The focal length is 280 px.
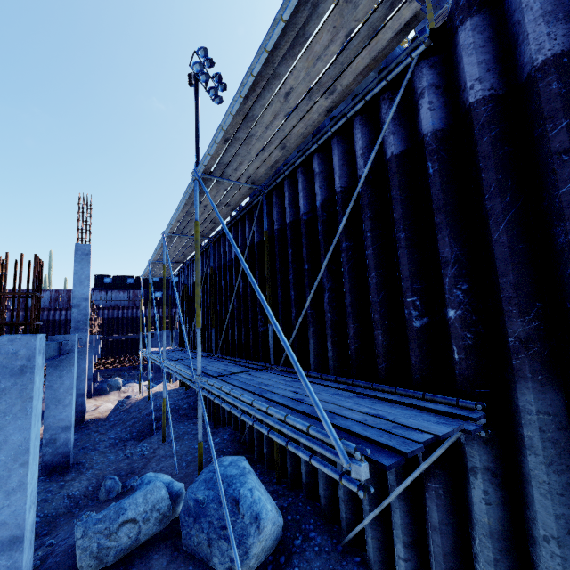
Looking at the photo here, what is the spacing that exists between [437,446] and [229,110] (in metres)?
4.96

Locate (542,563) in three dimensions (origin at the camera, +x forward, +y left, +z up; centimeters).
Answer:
(229, -207, -224)

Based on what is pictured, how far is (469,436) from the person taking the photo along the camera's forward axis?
108 inches

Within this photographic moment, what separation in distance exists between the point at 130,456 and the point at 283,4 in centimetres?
979

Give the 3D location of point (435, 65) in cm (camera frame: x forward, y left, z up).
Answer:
(322, -169, 248)

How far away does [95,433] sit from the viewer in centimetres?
1062

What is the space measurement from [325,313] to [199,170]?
3.50 meters

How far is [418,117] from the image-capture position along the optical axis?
11.1ft

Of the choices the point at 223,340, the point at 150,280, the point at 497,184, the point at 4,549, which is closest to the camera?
the point at 497,184

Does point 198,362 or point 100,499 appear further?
point 100,499

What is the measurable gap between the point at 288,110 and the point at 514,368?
419 centimetres

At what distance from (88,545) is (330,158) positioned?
22.2 feet

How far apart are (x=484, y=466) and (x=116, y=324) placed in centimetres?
3837

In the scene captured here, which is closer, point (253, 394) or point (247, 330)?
point (253, 394)

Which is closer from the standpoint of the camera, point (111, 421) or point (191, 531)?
point (191, 531)

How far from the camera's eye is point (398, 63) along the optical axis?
3.69m

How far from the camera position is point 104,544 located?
3.93 m

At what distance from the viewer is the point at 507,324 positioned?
2510 mm

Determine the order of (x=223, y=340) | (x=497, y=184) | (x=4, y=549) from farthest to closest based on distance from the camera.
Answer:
(x=223, y=340) → (x=4, y=549) → (x=497, y=184)

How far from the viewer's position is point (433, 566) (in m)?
3.08

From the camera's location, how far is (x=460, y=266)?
2.91 metres

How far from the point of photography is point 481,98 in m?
2.73

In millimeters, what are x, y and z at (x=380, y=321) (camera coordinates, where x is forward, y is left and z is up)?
(3703, -1244, -480)
